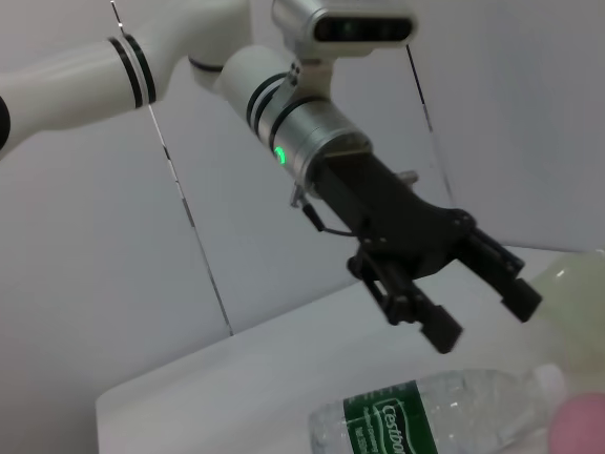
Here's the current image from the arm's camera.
[request] Determine whether point [26, 377] is positioned at a distance of less than 0.4 metres from the camera.
[reply] no
[request] Determine whether point [174, 453] is positioned at a distance of less than 0.44 metres from the camera.
[reply] no
[request] Determine whether point [542, 322] is positioned at a distance of less than 0.33 metres from the camera.
[reply] no
[request] Determine whether point [66, 432] is positioned at a distance of less than 0.4 metres from the camera.
[reply] no
[request] Determine whether point [7, 201] is positioned at a distance of less than 0.4 metres from the camera.
[reply] no
[request] Determine whether point [110, 56] is positioned at a distance of less than 0.8 metres from the camera.
[reply] yes
[request] How much distance lies between point [474, 297] and point [542, 322], point to point?
[reply] 0.21 metres
